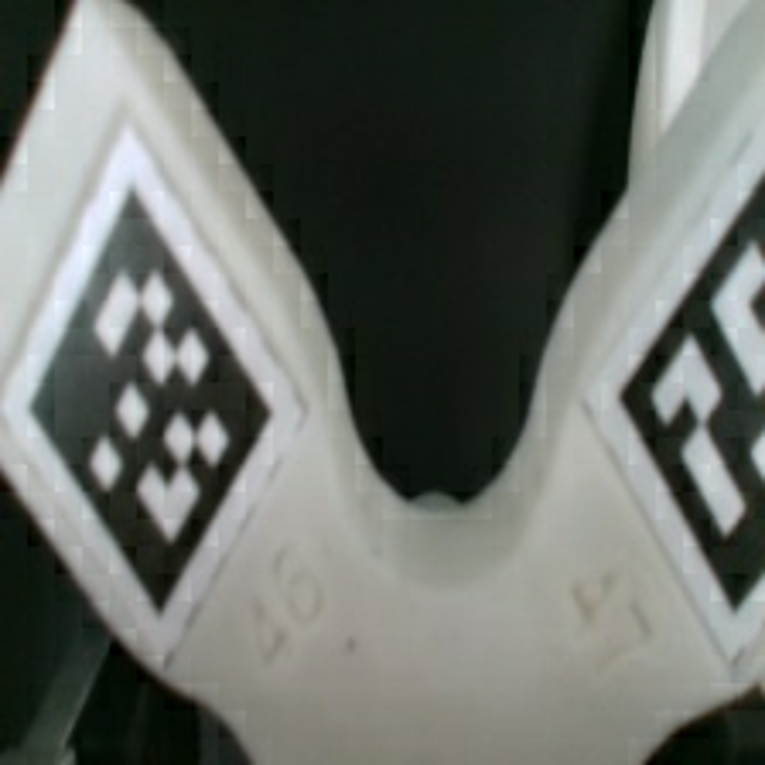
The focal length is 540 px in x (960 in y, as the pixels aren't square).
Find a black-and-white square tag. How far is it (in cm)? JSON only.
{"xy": [141, 387], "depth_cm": 5.5}
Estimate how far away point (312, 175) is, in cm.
12.4
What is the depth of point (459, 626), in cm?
5.7
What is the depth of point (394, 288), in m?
0.118
